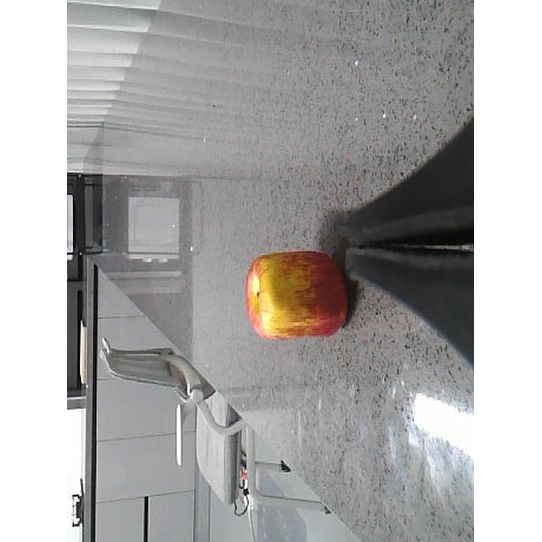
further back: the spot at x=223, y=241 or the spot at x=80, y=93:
the spot at x=80, y=93
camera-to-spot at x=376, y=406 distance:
391 mm
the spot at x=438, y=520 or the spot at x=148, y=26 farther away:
the spot at x=148, y=26
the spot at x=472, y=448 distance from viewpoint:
305 mm
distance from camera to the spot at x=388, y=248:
104 mm
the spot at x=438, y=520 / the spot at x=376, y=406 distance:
77 mm
